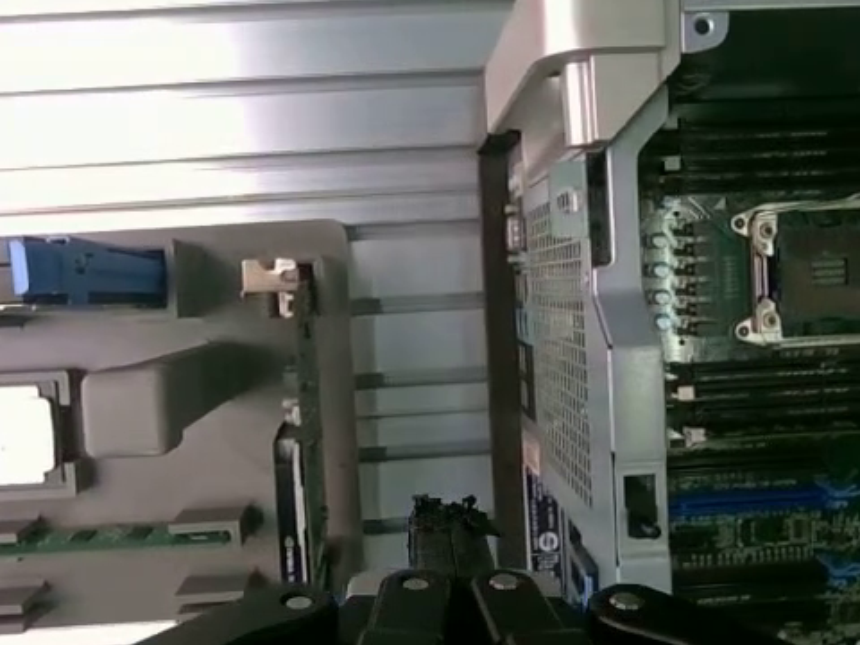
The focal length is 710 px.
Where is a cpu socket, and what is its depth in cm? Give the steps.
Position in the image: (828, 258)
Edges: (821, 201), (826, 344)
Span in pixels = sqrt((826 - 821)**2 + (344 - 201)**2) = 143 px
True span ~ 7.5 cm
Distance = focal length * true span / span in pixels = 710 * 7.5 / 143 = 37.2 cm
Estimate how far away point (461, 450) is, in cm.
38.3
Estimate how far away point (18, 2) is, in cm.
36.8
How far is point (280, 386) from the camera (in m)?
0.37
